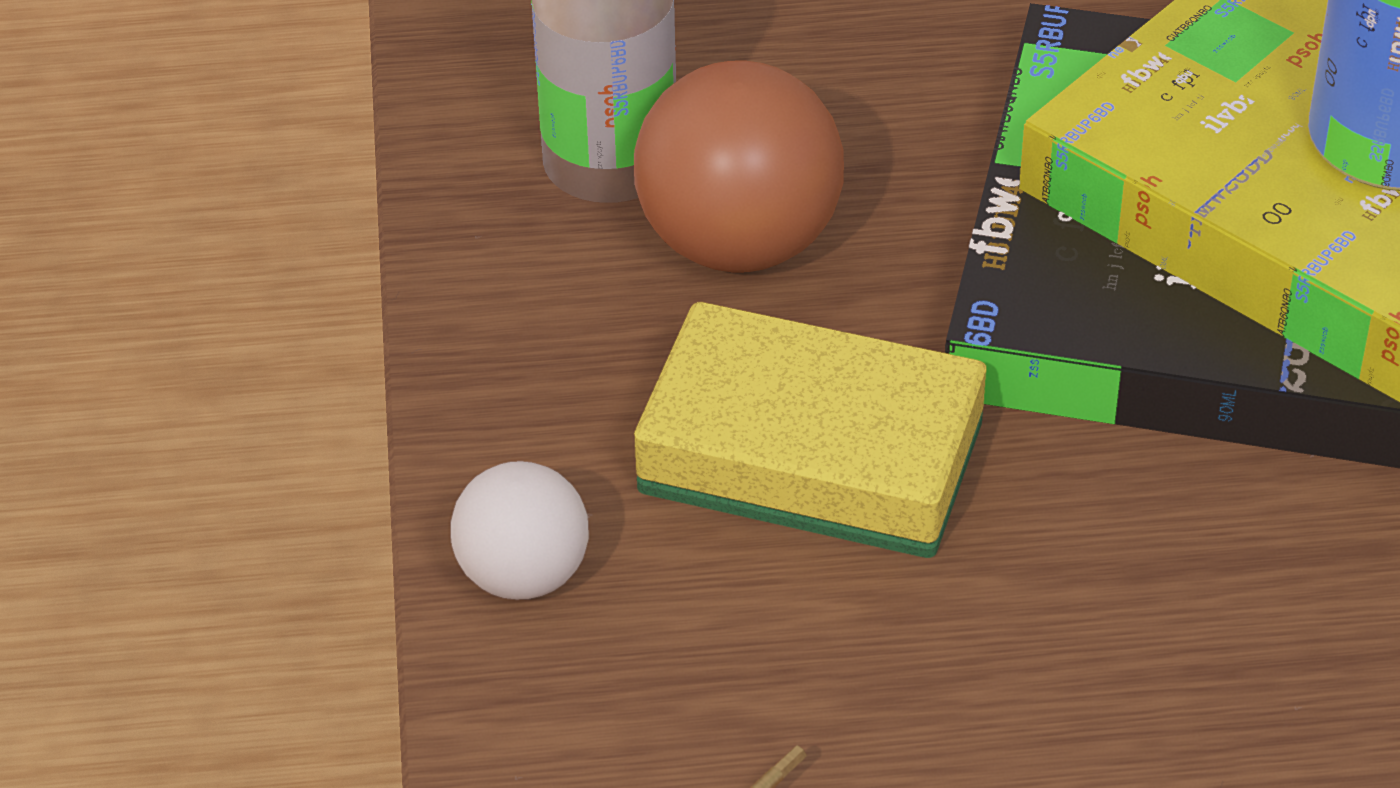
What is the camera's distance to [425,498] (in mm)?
947

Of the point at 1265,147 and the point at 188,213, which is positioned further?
the point at 188,213

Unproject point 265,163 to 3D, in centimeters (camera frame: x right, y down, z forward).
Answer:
(-31.3, -16.6, 227.1)

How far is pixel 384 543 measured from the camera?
201.7 centimetres

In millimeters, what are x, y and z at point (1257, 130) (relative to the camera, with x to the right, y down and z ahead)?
(173, -82, 977)

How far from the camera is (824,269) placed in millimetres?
1013

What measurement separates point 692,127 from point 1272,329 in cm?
18.7

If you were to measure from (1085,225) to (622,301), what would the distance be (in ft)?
0.49

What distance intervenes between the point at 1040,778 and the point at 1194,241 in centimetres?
18.4

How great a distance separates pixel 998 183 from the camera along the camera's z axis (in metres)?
1.00

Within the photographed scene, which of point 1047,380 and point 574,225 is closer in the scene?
point 1047,380

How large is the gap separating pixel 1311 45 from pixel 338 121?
4.522 feet

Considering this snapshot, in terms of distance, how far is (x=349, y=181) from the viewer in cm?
225.6

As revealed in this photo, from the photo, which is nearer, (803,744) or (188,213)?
(803,744)

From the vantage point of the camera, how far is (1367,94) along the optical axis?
931mm

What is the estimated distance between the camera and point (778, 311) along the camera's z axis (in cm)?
100.0

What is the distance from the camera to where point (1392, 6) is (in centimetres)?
90.5
